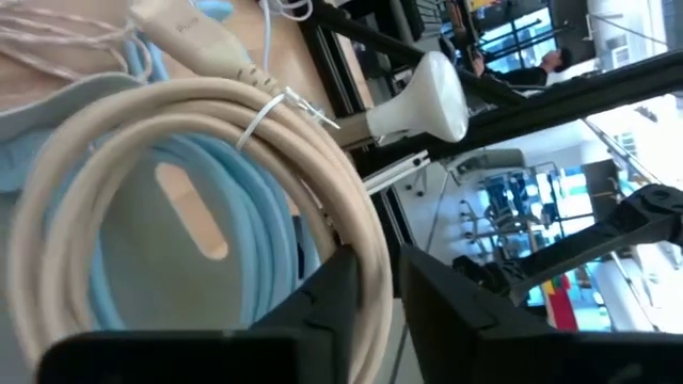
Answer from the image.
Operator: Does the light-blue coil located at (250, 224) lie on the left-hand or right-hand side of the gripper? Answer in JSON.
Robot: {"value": "left"}
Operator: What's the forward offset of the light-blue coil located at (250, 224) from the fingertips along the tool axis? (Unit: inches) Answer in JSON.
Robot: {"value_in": 0.9}
